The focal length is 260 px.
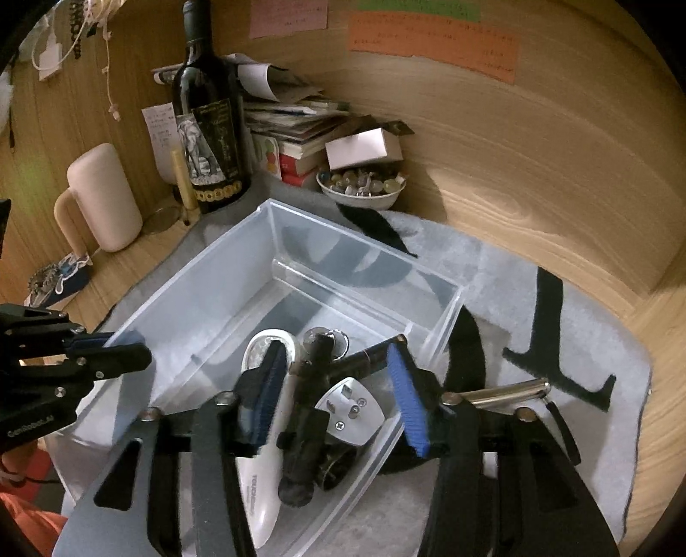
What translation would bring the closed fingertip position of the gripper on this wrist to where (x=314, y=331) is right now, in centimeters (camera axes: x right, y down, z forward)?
(-1.7, 0.1, 7.8)

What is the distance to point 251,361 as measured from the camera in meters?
0.16

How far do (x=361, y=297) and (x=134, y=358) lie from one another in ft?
0.57

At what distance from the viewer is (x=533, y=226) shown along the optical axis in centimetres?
26.5

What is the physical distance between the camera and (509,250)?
0.997 feet

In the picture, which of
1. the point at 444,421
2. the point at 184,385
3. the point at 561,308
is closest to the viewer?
the point at 444,421

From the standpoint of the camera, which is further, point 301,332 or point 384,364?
point 301,332

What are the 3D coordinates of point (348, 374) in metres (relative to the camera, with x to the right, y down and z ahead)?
(0.008, 0.058, 0.164)

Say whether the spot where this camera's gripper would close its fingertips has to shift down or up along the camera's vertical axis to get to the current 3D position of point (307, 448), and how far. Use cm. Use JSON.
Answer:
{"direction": "down", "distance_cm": 5.1}

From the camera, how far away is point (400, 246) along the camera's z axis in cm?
27.8

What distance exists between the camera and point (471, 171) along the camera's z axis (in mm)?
274

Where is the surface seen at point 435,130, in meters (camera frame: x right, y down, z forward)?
(0.122, -0.188, 0.266)

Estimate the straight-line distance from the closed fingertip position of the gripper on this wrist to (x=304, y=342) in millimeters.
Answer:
52

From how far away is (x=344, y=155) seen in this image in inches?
10.86

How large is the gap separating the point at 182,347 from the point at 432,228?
283 millimetres

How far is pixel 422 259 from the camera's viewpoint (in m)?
0.26

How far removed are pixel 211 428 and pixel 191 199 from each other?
0.37m

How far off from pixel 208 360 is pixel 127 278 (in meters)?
0.19

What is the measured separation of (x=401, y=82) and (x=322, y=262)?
24.5 cm

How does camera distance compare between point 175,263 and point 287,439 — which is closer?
point 287,439

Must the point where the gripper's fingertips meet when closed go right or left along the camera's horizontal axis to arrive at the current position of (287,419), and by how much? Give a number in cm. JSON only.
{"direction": "left", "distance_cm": 2.9}

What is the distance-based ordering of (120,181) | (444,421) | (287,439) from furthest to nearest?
(120,181) → (287,439) → (444,421)

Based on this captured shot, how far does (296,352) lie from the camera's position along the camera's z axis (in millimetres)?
159

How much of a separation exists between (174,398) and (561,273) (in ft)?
1.52

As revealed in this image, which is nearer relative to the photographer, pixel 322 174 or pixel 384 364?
pixel 384 364

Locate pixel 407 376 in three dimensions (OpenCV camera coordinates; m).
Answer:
(0.025, 0.032, 0.085)

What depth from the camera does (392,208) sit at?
35.8 cm
